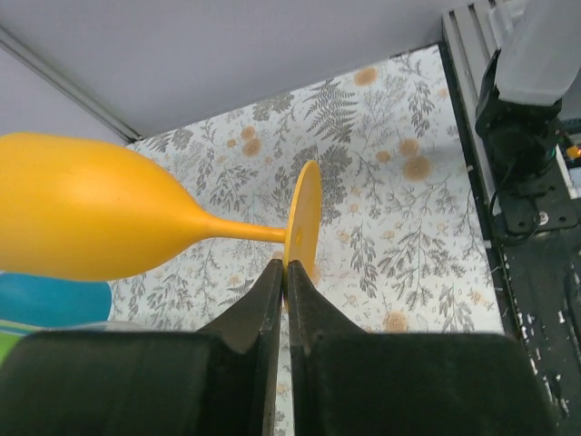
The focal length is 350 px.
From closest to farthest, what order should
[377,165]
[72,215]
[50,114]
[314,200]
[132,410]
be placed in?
1. [132,410]
2. [72,215]
3. [314,200]
4. [377,165]
5. [50,114]

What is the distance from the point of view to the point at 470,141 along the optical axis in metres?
0.500

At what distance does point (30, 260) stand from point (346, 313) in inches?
14.56

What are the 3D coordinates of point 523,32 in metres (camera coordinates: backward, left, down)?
(-0.281, -0.186, -0.153)

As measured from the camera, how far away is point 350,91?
61.9 centimetres

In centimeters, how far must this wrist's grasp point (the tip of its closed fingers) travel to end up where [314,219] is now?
5.2

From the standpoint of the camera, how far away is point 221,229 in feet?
0.586

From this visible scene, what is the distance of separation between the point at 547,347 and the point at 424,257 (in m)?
0.156

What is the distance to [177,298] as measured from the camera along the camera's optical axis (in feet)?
1.941

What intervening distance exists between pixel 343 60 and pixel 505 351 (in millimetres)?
728

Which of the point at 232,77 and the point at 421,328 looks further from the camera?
the point at 232,77

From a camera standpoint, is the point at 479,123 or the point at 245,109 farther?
the point at 245,109

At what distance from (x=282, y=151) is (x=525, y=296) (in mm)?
421

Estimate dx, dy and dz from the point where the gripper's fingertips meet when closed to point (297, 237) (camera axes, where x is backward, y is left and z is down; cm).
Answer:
(-1.1, -0.6, -1.2)

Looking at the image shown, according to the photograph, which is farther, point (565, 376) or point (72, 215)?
point (565, 376)

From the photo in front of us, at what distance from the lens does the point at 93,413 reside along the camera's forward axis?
0.029 metres

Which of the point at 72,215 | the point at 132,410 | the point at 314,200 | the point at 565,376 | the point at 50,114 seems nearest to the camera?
the point at 132,410

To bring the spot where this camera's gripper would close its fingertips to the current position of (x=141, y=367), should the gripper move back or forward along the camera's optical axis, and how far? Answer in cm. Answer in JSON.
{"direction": "back", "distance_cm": 11.8}

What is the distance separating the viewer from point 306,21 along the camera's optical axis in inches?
24.03

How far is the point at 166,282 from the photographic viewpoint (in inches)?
24.20

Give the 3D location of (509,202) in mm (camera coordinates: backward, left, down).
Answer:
(-425, -264, -25)

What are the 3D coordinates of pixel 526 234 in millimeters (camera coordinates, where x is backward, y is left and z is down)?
(-405, -270, 14)

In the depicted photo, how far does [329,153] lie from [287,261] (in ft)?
1.530

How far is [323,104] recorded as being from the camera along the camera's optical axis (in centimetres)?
63.4

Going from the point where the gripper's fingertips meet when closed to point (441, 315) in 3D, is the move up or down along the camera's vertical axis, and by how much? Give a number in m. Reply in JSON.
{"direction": "down", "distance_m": 0.092}

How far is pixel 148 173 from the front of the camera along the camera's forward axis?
0.177 meters

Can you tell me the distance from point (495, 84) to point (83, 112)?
0.807 meters
